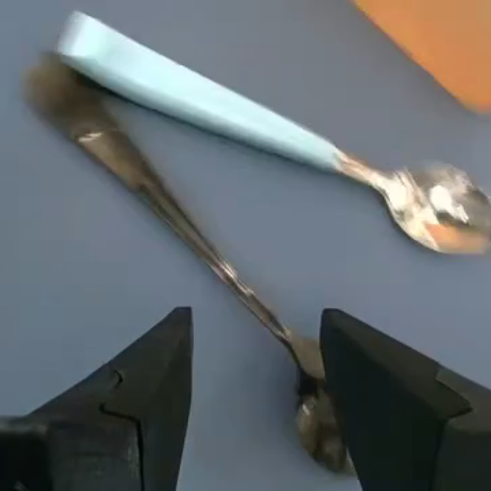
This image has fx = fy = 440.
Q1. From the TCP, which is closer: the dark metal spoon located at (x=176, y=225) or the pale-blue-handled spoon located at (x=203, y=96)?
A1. The dark metal spoon

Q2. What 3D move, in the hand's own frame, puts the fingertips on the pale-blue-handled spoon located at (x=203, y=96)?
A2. Left: 1.5 cm, up: 5.3 cm, forward: 4.2 cm

